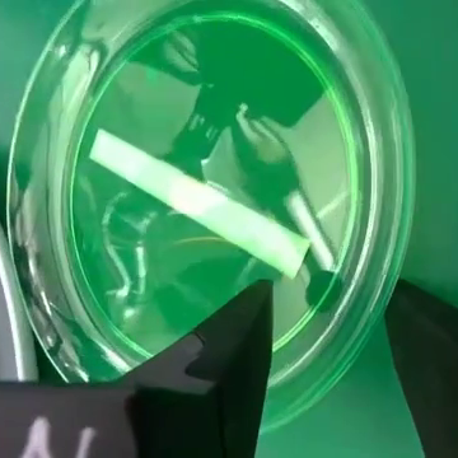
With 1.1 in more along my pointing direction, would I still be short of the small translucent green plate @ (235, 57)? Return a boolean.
True
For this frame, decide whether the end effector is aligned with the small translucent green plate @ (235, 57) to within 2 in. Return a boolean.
False
